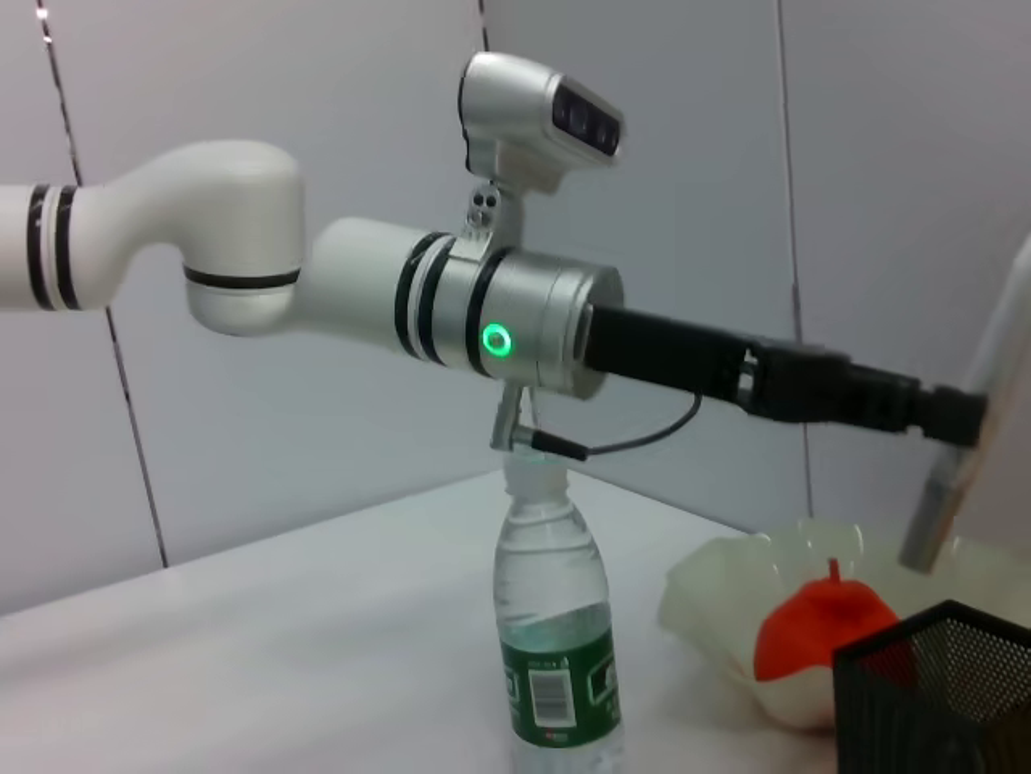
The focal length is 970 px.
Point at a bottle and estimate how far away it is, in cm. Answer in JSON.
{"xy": [550, 571], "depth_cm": 48.6}
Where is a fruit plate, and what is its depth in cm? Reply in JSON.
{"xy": [725, 589], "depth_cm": 63.4}
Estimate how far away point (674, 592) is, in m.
0.601
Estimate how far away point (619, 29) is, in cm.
81.3
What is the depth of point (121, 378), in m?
0.885
